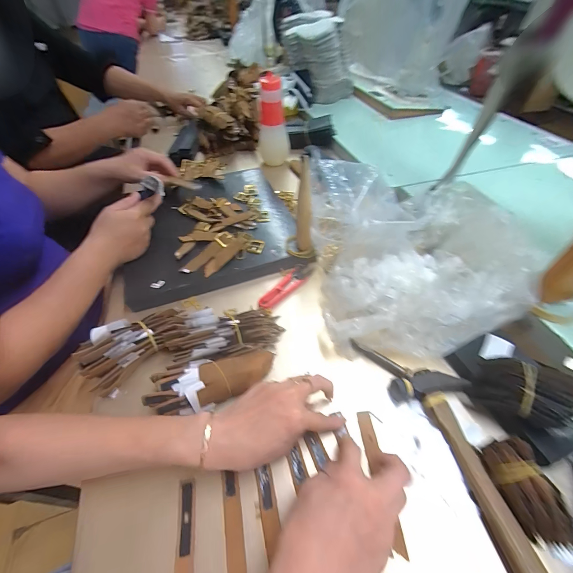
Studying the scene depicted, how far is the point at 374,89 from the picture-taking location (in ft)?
2.83

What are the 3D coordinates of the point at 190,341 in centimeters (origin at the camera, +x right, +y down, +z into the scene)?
(-12.0, 7.0, 35.9)

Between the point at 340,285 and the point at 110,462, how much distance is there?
12.41 inches

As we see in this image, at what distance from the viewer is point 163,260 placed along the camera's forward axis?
1.511 feet

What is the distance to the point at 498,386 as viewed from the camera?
1.001ft

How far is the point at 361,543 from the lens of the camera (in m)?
0.21

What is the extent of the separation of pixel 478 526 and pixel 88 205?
2.494ft

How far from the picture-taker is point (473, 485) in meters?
0.28

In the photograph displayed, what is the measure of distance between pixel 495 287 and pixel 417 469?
8.85 inches

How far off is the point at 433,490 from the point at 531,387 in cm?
14.2

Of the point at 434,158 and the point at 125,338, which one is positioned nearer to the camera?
the point at 125,338

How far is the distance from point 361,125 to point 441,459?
2.593ft

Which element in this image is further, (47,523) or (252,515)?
(47,523)

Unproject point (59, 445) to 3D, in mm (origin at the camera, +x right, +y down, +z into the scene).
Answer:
(-204, 142, 257)

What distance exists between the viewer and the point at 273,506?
275 mm

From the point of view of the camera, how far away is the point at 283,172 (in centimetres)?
68.6

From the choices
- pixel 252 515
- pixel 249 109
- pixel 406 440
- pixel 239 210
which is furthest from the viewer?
pixel 249 109

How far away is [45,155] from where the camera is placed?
0.81 meters

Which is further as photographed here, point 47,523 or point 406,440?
point 47,523

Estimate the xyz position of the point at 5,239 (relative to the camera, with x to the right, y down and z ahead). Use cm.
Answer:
(-34.4, -5.7, 35.1)

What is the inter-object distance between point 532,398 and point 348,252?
25.9 centimetres

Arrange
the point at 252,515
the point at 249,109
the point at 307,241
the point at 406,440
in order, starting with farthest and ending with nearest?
the point at 249,109
the point at 307,241
the point at 406,440
the point at 252,515

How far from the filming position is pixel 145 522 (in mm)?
280
